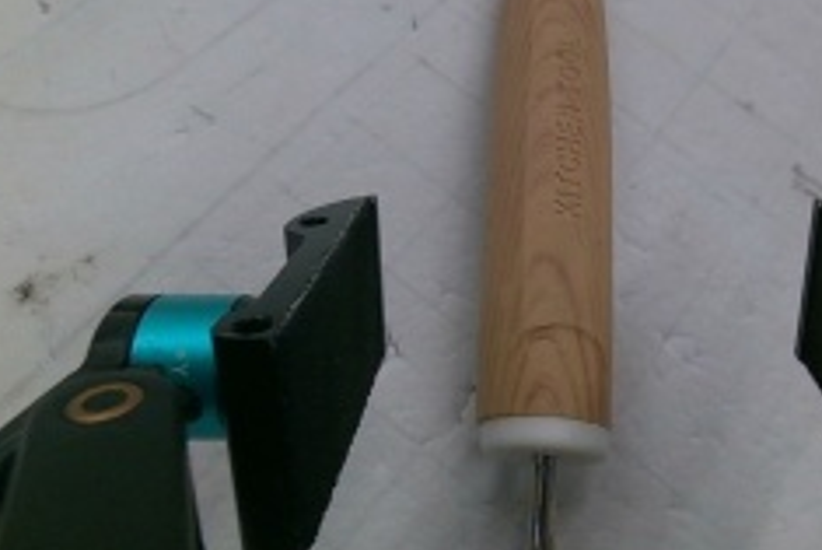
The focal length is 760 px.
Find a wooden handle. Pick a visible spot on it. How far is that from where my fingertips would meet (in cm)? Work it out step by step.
Where the fingertips would meet: pixel (586, 267), depth ≈ 11.4 cm
Wooden handle: pixel (550, 180), depth ≈ 12.8 cm
Forward = object depth - fingertip depth = 12.8 - 11.4 = 1.4 cm
Right of the fingertips ≈ -0.5 cm
Down from the fingertips ≈ -1.4 cm
Distance = √(forward² + right² + down²) = √(1.4² + (-0.5)² + (-1.4)²) = 2.0 cm
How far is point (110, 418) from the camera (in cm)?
6.3
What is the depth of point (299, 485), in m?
0.071
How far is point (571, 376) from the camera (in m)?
0.113
